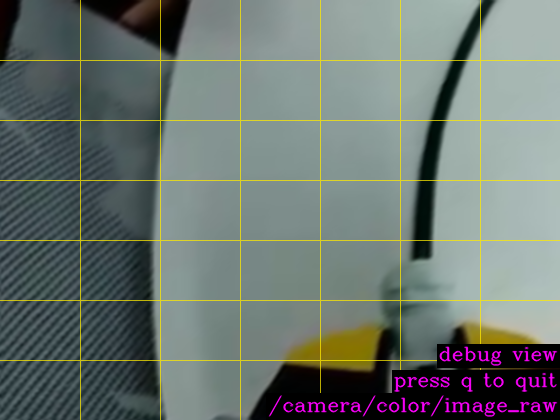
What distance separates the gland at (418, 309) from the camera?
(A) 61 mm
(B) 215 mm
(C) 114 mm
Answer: (C) 114 mm
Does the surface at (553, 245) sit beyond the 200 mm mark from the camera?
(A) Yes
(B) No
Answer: (B) No
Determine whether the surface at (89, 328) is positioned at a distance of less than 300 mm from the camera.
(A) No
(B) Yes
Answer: (B) Yes
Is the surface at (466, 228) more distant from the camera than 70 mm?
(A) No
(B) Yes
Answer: (B) Yes
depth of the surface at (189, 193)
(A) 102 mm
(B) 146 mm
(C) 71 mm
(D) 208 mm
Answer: (D) 208 mm
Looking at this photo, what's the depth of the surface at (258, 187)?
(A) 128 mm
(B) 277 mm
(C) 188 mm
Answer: (C) 188 mm
